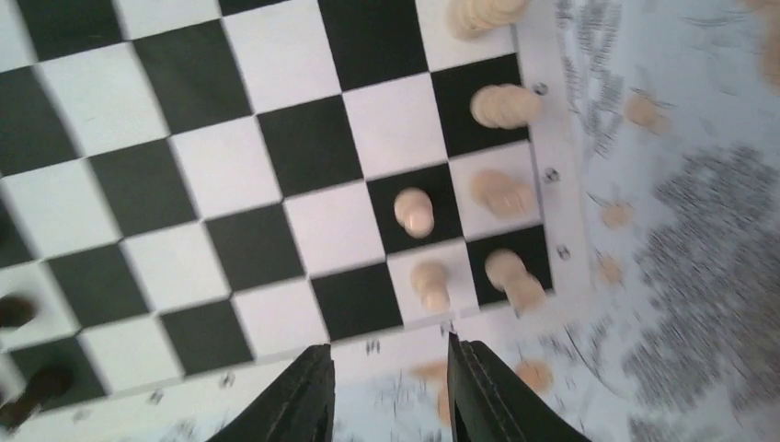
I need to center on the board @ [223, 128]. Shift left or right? left
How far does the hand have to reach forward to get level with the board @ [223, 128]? 9.1 centimeters
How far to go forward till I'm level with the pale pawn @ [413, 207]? 7.9 centimeters
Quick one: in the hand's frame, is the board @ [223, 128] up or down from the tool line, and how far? 3.8 centimeters up
